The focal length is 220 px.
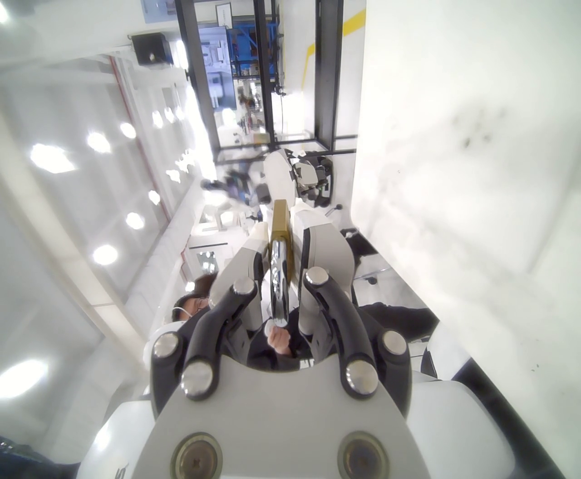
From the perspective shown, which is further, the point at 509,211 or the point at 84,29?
the point at 84,29

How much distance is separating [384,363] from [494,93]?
28.2 cm

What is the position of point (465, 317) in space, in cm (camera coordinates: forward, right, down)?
(27.4, 22.8, 11.1)

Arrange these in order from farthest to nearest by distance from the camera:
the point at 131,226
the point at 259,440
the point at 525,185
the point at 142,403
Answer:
the point at 131,226
the point at 142,403
the point at 525,185
the point at 259,440

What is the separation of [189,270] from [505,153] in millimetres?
5878

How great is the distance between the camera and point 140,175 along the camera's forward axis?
460.7 cm

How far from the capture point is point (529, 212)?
18.8 centimetres

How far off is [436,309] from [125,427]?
486 millimetres

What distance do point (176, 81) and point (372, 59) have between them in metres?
5.253

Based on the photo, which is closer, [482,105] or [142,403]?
[482,105]

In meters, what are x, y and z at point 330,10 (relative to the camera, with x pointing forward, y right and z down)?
(0.920, 0.180, -1.001)

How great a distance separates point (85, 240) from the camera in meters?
3.506

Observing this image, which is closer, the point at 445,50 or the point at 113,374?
the point at 445,50

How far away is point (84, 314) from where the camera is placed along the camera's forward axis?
3.565 metres

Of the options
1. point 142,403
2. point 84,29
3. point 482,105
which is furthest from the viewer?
point 84,29

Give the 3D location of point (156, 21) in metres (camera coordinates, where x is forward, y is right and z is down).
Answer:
(2.655, -1.799, -2.826)

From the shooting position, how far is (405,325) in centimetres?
80.6

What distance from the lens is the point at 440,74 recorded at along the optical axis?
0.258m

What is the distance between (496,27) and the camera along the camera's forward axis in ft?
0.595

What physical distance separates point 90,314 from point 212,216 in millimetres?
3168

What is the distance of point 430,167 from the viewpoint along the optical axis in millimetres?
300

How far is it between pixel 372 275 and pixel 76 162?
4638 mm

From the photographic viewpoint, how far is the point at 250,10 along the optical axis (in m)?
3.248
